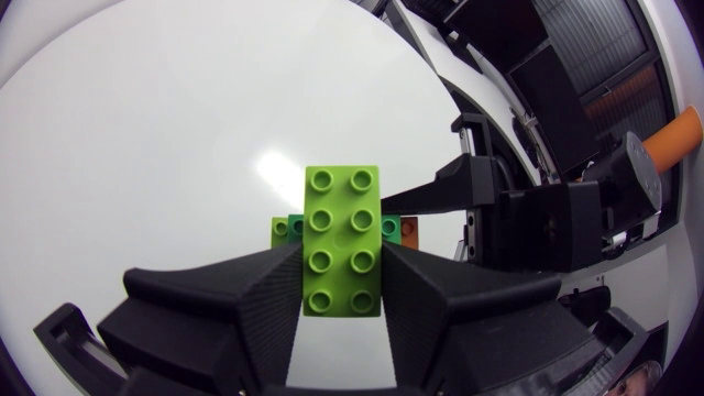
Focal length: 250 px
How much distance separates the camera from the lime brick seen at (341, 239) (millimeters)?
95
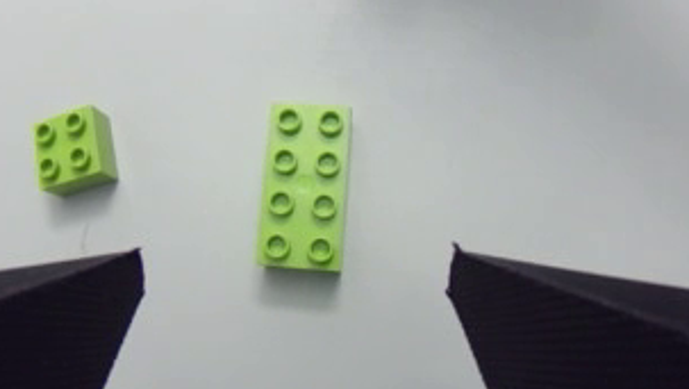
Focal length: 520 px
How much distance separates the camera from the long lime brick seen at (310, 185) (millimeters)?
192
